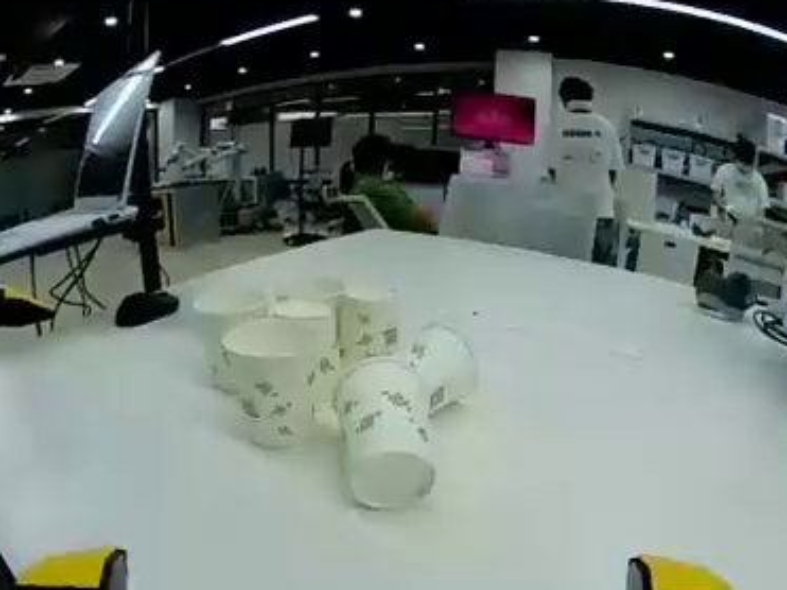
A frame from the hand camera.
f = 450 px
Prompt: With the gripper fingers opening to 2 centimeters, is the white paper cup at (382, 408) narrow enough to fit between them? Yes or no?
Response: No.

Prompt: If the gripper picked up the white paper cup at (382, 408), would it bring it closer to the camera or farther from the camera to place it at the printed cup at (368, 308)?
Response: Farther.

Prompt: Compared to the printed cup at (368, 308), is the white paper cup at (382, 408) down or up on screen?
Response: Down.

